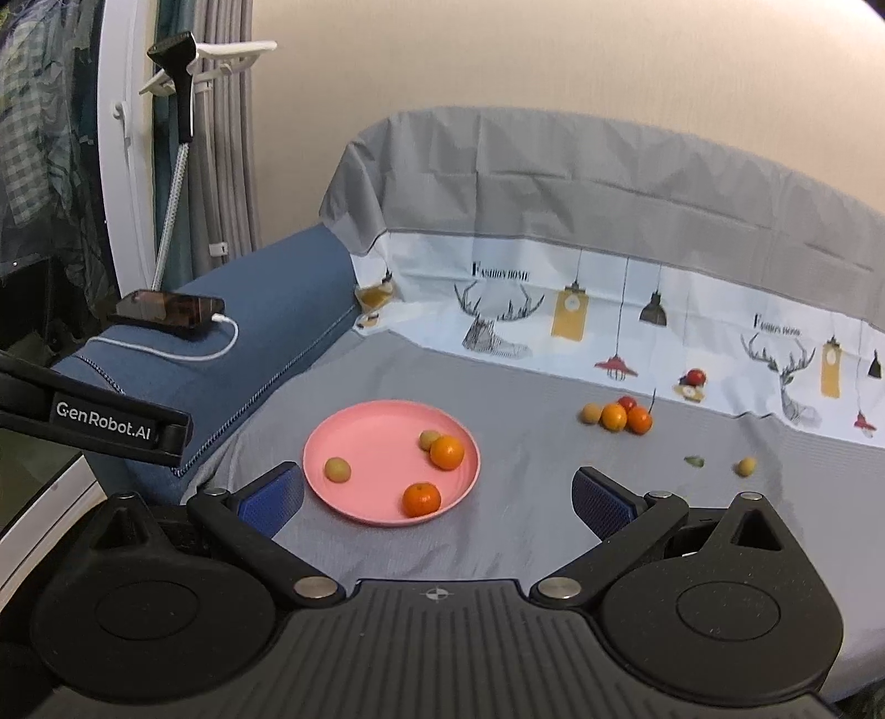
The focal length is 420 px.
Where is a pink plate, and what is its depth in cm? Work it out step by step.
Location: (376, 435)
Endpoints: (303, 459), (479, 467)
Size in the image = sqrt((479 - 303)^2 + (467 - 459)^2) = 176 px
Actual size ≈ 19.8 cm
Depth = focal length * actual size / size in the image = 420 * 19.8 / 176 = 47.2 cm
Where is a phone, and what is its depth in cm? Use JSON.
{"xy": [182, 316], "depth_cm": 41.7}
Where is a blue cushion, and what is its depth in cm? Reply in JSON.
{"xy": [287, 293], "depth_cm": 58.8}
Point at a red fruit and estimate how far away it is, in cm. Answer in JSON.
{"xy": [696, 378], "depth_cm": 62.5}
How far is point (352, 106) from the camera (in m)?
0.883
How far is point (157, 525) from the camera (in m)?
0.067
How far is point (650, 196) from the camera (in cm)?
67.4
